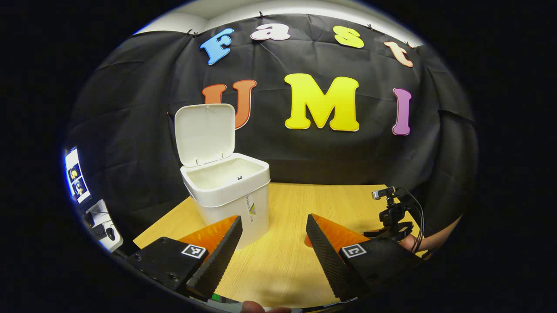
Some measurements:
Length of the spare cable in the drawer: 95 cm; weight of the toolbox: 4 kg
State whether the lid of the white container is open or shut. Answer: It is open
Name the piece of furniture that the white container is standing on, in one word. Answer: Table
I need to know if the spot at pixel (189,200) is closer than 80 cm to the camera. Answer: Yep
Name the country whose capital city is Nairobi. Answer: Nairobi is the capital of Kenya.
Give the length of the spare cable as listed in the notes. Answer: 95 cm
Work out how far the bin at (230,195) is from the camera's viewpoint. Answer: Approximately 26.6 cm
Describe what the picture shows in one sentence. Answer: A gripper with orange and black fingers reaches over a wooden table holding a white lidded container, in front of a black curtain with colourful letters spelling "Fast UMI".
